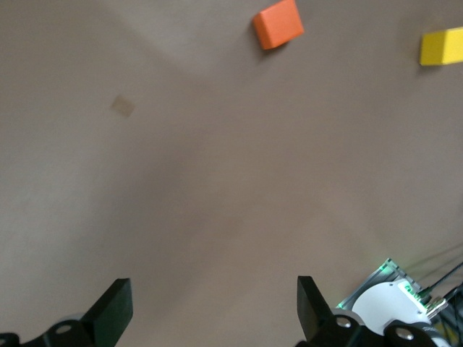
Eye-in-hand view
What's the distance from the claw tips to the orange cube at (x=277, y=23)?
0.36 m
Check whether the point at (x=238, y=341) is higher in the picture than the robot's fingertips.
no
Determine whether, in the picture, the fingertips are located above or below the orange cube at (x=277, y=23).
below
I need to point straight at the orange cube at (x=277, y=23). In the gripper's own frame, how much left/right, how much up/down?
0.07 m to the right, 0.25 m up
